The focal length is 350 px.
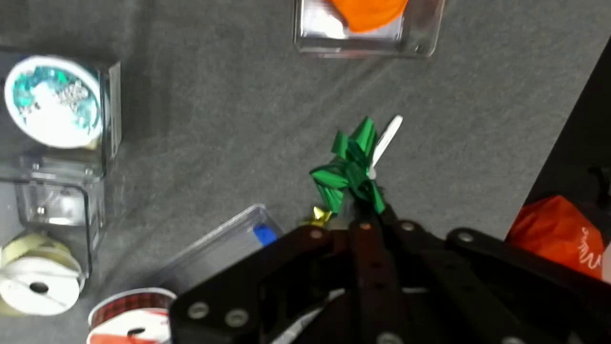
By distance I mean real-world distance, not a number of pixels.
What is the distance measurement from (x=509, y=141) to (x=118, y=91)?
43.8 centimetres

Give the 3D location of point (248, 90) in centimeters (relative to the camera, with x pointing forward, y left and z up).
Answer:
(36.2, 5.9, 8.6)

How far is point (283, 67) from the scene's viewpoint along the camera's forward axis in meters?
0.36

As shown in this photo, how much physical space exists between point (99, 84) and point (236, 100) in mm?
123

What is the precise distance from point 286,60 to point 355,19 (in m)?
0.08

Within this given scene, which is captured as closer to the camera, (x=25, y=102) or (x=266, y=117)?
(x=25, y=102)

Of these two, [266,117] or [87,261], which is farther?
[87,261]

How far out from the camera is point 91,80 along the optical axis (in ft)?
0.94

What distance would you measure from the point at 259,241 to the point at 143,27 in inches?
10.30

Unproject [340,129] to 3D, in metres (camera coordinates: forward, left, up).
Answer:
(0.392, -0.039, 0.049)

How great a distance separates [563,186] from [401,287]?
4.832ft

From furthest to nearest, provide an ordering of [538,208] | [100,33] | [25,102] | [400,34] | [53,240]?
1. [538,208]
2. [53,240]
3. [400,34]
4. [100,33]
5. [25,102]

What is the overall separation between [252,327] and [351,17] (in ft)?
0.97

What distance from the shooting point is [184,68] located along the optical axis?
1.127 ft

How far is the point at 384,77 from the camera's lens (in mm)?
376

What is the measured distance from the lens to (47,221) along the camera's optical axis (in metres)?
0.38

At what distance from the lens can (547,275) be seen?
100mm

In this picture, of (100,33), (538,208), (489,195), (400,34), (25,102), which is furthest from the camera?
(538,208)

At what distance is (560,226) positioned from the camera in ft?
3.90

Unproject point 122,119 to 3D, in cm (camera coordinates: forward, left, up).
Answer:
(35.4, 18.4, 5.5)

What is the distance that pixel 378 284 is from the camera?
0.09 m

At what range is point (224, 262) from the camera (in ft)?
1.44

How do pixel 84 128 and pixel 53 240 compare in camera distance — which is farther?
pixel 53 240
